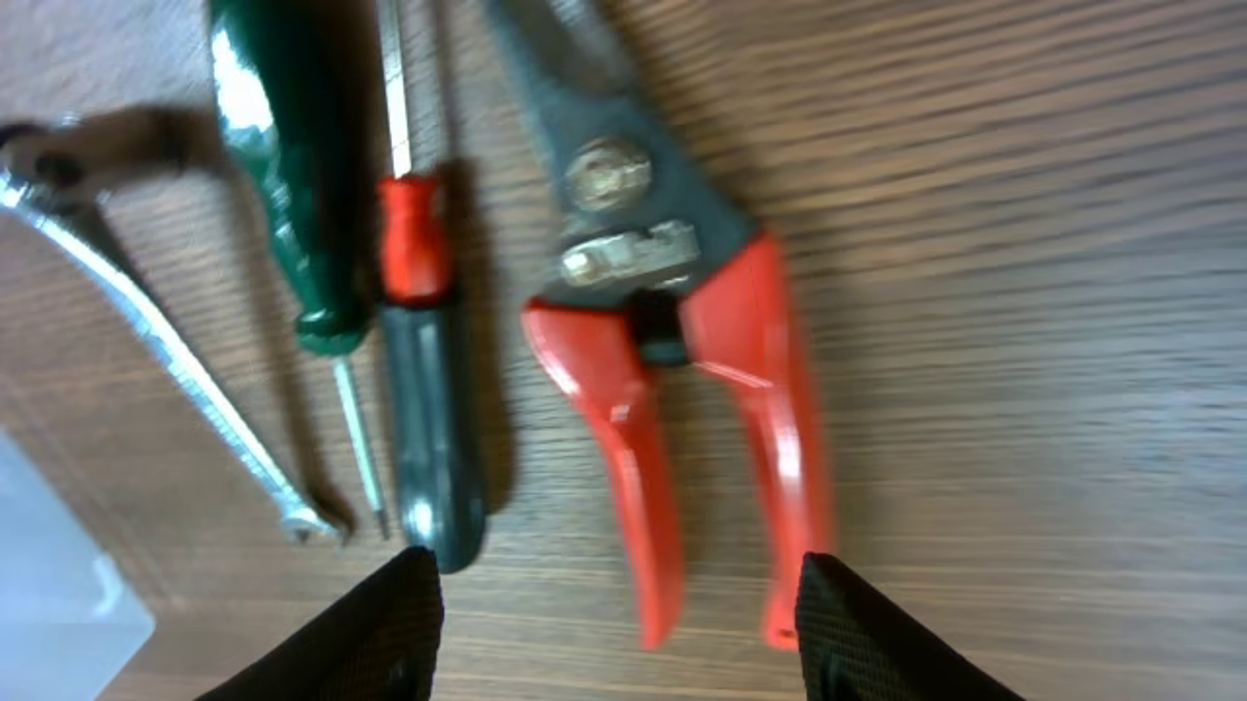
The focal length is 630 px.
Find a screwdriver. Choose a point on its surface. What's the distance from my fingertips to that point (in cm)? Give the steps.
Where the fingertips would meet: at (616, 580), depth ≈ 9.5 cm
Screwdriver: at (439, 478), depth ≈ 14.5 cm
Forward = object depth − fingertip depth = 14.5 − 9.5 = 5.0 cm
Right of the fingertips ≈ -4.1 cm
Down from the fingertips ≈ -0.5 cm
Distance = √(forward² + right² + down²) = √(5.0² + (-4.1)² + (-0.5)²) = 6.5 cm
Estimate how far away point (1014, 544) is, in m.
0.137
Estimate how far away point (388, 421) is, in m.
0.163
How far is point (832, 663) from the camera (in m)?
0.080
